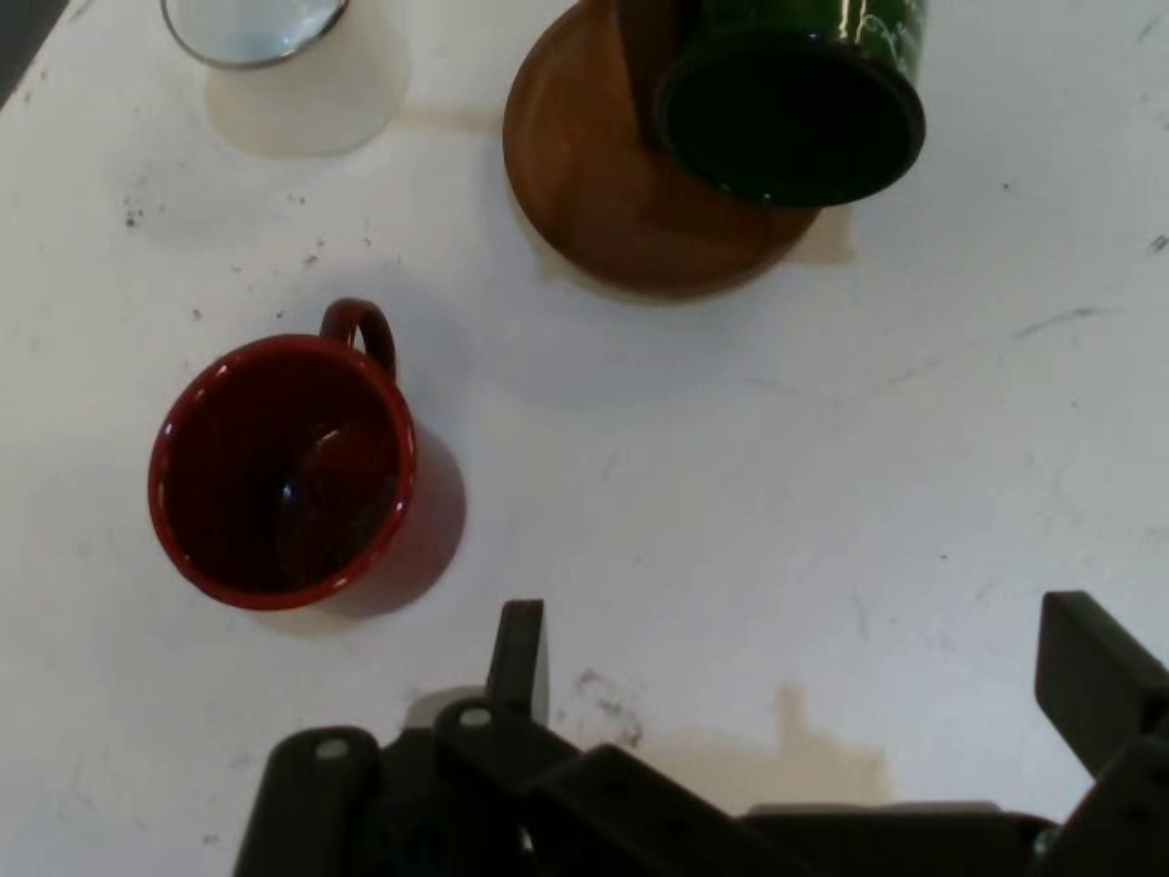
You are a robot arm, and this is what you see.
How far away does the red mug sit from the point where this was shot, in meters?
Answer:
0.480 m.
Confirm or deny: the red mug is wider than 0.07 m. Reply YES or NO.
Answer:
YES.
